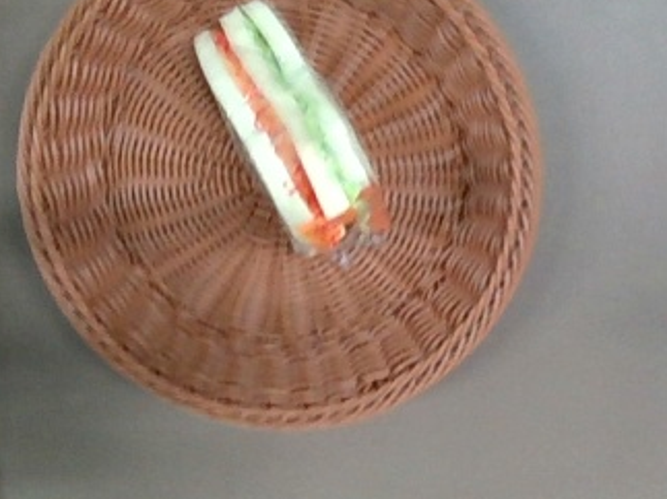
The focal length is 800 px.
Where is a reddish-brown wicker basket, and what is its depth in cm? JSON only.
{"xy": [160, 240], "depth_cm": 49.9}
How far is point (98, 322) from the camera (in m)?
0.473
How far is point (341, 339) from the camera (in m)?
0.513
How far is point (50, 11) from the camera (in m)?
0.477
